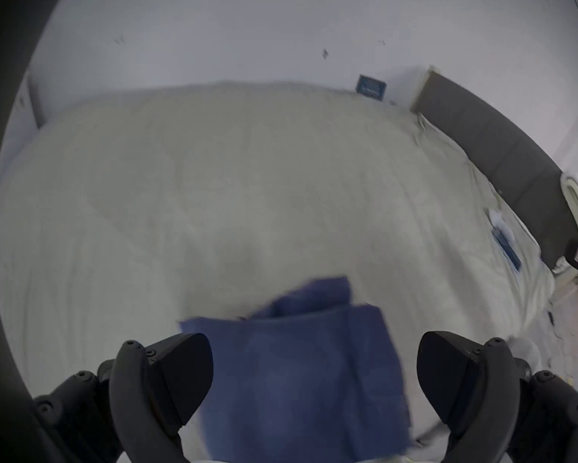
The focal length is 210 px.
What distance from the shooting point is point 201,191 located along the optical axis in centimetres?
34.8

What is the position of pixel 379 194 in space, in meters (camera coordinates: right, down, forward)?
(0.194, -0.081, 0.427)

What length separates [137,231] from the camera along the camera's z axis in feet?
0.927

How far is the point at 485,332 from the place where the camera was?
26.3cm

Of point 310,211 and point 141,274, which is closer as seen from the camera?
point 141,274

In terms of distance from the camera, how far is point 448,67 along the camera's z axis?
0.801 m

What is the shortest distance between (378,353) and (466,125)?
103.4 centimetres

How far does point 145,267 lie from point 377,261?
0.355 metres

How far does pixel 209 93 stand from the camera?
65.0cm

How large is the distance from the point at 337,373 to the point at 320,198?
0.289 m

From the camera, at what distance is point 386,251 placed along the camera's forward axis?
1.120ft

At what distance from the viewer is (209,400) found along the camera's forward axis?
0.573 feet

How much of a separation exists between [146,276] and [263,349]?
0.599ft

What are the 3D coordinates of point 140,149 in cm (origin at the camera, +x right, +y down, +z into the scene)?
(-34.6, -18.4, 39.4)

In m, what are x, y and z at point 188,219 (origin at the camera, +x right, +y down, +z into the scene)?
(-0.158, -0.019, 0.312)

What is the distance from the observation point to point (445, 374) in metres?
0.056

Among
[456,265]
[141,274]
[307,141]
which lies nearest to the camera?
[141,274]

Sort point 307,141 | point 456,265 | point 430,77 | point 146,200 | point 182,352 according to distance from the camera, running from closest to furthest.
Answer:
1. point 182,352
2. point 146,200
3. point 456,265
4. point 307,141
5. point 430,77

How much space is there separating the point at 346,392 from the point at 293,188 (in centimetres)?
33.4

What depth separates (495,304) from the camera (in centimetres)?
30.0

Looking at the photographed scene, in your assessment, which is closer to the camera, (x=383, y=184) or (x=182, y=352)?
(x=182, y=352)

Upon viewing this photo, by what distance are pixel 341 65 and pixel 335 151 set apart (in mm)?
737

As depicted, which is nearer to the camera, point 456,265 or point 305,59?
point 456,265
